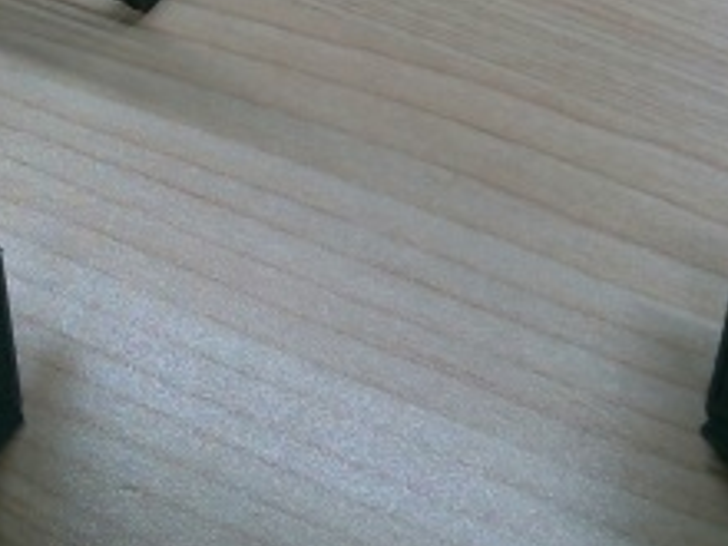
Estimate how far from the lens the spot at x=21, y=236 is. Answer in a sentence. -> The z-distance from the camera to the spot at x=21, y=236 is 4.1 inches.
In this picture, how far from the camera is the spot at x=203, y=100? Answer in a sentence. -> The camera is separated from the spot at x=203, y=100 by 4.5 inches.
What's nearer the camera in this picture, the spot at x=302, y=544 or the spot at x=302, y=120? Answer in a sentence. -> Measured from the camera, the closer of the spot at x=302, y=544 and the spot at x=302, y=120 is the spot at x=302, y=544.
Determine whether the spot at x=226, y=471 is located at a distance greater than 8 inches from the camera. -> no
Give me the range from the camera to the spot at x=243, y=170. Answer in a sentence. -> From the viewpoint of this photo, the spot at x=243, y=170 is 4.4 inches away.
I want to know how far the spot at x=587, y=312 is from the camera. Answer in a sentence. -> The spot at x=587, y=312 has a depth from the camera of 4.2 inches.
Tell me how far it is between the spot at x=21, y=236 and the spot at x=203, y=100. Answer in a sentence. -> The distance from the spot at x=21, y=236 to the spot at x=203, y=100 is 1.4 inches.
